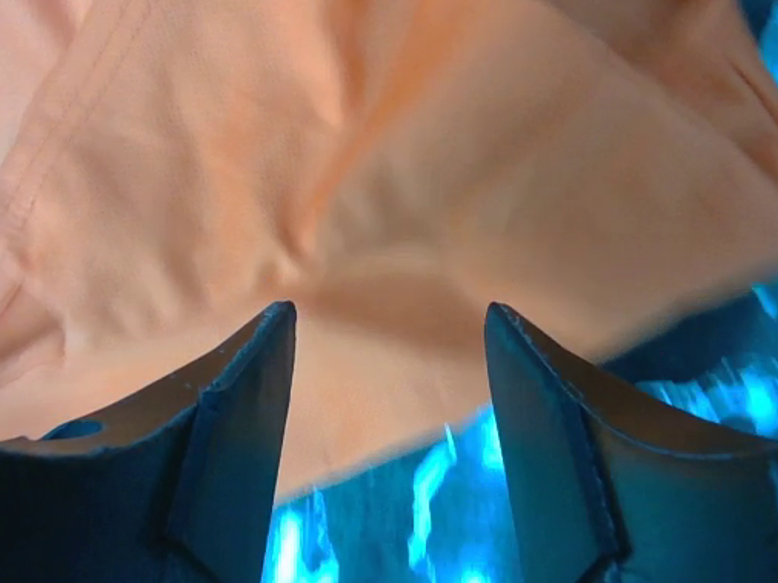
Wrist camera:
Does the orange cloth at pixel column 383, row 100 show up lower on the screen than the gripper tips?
No.
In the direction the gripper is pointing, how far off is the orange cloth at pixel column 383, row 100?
About 5.2 centimeters.
